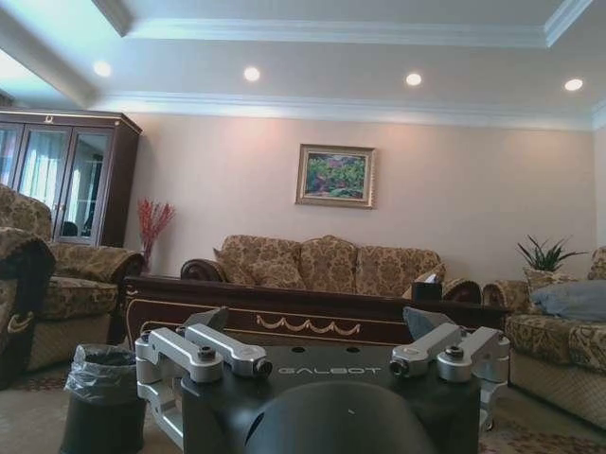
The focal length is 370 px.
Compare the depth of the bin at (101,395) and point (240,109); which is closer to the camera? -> The bin at (101,395)
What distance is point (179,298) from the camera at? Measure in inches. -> Roughly 64.7 in
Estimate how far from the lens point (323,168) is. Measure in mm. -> Roughly 3816 mm
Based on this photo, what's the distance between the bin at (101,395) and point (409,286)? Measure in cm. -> Roughly 252.2 cm
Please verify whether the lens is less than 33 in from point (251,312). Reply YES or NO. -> NO
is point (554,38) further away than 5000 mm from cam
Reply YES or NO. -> NO
